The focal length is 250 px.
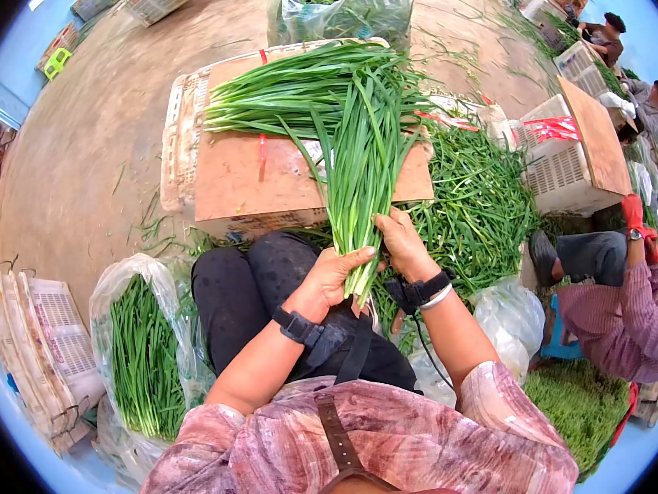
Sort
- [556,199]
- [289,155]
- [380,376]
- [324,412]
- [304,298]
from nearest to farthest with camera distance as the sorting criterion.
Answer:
[324,412] < [304,298] < [380,376] < [289,155] < [556,199]

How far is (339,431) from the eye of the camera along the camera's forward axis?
199 mm

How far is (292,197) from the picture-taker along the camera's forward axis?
16.86 inches

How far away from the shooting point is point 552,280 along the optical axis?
2.464ft

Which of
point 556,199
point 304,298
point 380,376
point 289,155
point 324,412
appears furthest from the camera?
point 556,199

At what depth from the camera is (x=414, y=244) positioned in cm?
32.5

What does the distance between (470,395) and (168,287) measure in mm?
594

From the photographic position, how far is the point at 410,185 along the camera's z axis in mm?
432

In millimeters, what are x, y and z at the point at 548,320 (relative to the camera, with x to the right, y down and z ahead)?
(976, 354, 773)

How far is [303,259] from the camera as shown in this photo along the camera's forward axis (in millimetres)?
421

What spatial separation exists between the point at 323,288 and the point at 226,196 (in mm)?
244

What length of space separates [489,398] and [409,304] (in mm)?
202

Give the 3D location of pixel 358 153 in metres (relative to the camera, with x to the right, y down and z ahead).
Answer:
(0.047, -0.151, 0.386)

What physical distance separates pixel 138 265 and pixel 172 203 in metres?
0.220

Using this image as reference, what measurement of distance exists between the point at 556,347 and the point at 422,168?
1098 mm

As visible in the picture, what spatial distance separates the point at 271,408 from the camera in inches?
9.53

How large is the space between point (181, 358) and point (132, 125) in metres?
1.044

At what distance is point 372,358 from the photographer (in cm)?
39.5

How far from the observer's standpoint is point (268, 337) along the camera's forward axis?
312 mm

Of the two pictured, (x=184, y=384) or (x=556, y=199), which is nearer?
(x=184, y=384)

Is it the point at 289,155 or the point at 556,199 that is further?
the point at 556,199

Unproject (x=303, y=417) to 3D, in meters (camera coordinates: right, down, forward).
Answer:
(-0.029, 0.180, 0.221)
